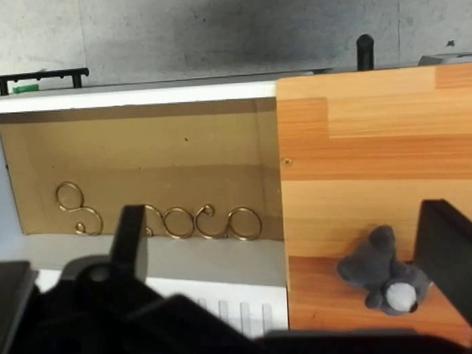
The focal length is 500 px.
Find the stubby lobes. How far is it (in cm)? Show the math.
Location: (383, 242)
Edge pixels: (359, 244), (416, 309)
Apparent span = √((416 − 359)² + (309 − 244)²) = 86 px
True span ≈ 5.8 cm
Distance from the camera = focal length × true span / apparent span = 500 × 5.8 / 86 = 33.7 cm
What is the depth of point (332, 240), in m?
0.377
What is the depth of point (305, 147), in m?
0.371
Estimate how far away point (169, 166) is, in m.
0.514
